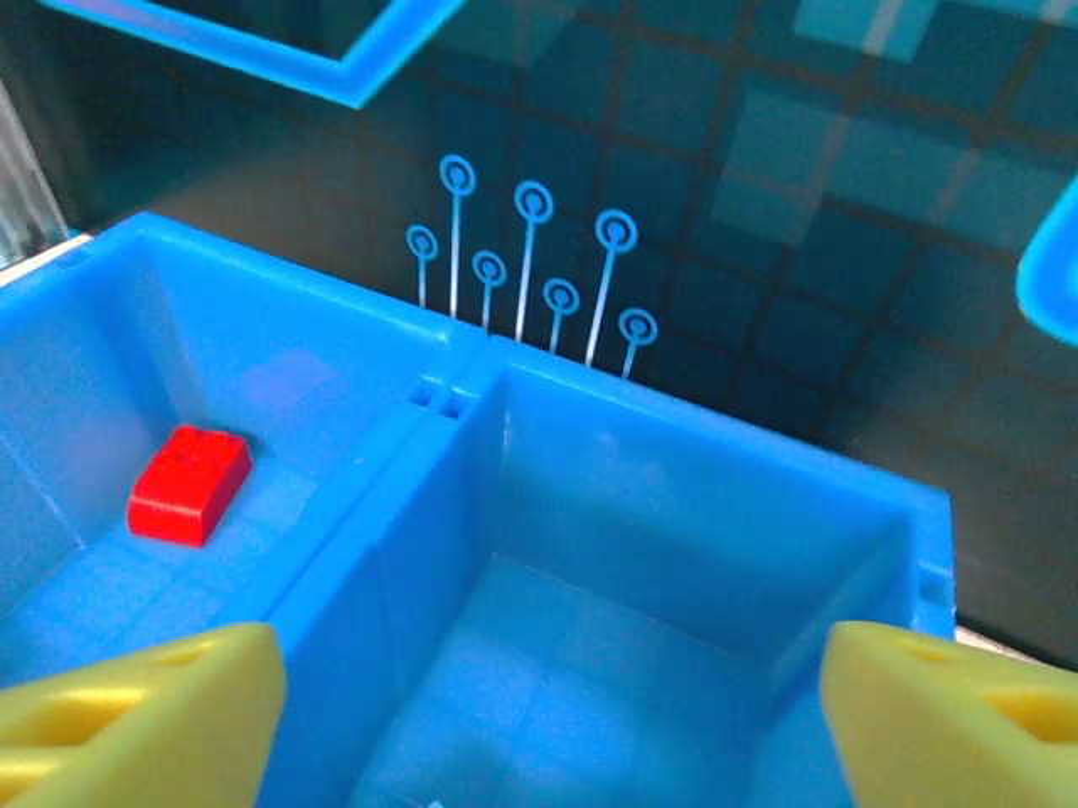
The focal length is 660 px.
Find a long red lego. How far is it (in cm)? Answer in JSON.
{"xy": [192, 478], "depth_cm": 27.8}
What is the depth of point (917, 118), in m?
0.193
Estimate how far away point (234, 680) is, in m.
0.080
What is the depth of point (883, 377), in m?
0.248
